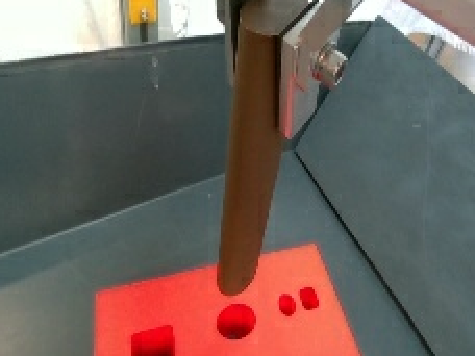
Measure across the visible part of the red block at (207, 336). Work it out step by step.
Real span: about 23.2 cm
Opposite edges: (96, 336), (353, 336)
Apparent span = 353 - 96 = 257 px
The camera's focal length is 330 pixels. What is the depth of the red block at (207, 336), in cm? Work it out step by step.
Depth = focal length * real span / apparent span = 330 * 23.2 / 257 = 29.8 cm
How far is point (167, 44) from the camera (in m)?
0.367
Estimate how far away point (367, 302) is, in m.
0.395
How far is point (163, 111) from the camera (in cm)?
39.1
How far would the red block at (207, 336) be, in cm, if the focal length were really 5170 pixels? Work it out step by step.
Depth = focal length * real span / apparent span = 5170 * 23.2 / 257 = 466.7 cm
